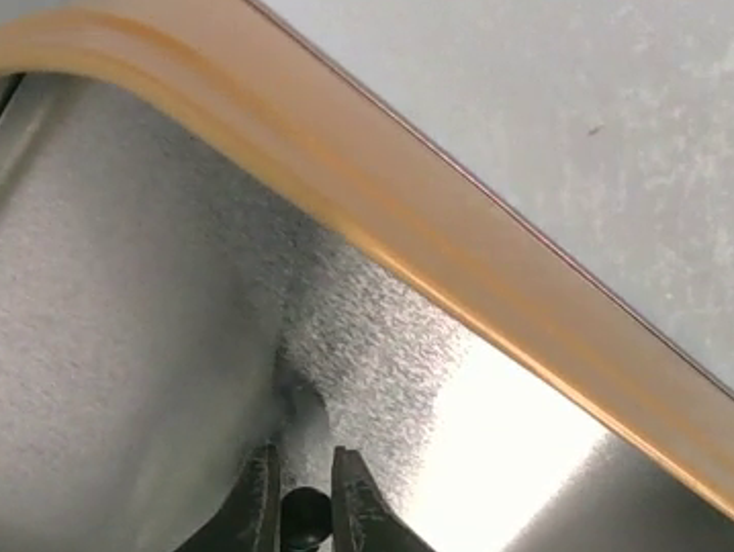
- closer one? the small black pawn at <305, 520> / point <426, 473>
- the small black pawn at <305, 520>
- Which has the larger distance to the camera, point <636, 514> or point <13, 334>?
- point <636, 514>
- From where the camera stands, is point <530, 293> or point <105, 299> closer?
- point <530, 293>
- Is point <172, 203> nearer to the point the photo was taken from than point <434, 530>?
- yep
